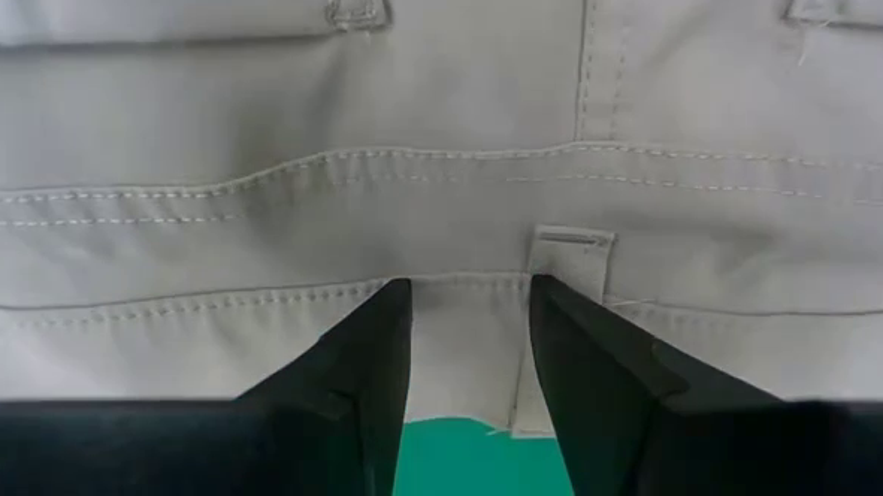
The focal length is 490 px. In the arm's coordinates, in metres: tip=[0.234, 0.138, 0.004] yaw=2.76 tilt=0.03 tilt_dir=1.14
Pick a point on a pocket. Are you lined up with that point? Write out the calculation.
Pocket: at (20, 0)
Where the gripper would land: (468, 295)
Offset right in the picture: about -0.087 m
Offset up in the picture: about 0.064 m
Picture right, in the arm's axes = (cos(yaw), sin(yaw)) = (cos(2.76), sin(2.76)) = (-0.928, 0.372)
Picture up, in the arm's axes = (-sin(yaw), cos(yaw)) = (-0.372, -0.928)
Move = offset right * picture right + offset up * picture up = -0.087 * (-0.928, 0.372) + 0.064 * (-0.372, -0.928) = (0.057, -0.092) m
Goal = tip + move = (0.234, 0.138) + (0.057, -0.092) = (0.291, 0.046) m
Length of the move = sqrt(0.057^2 + (-0.092)^2) = 0.108 m
Lined up (within 0.02 m)? 0.108 >= 0.02, so no
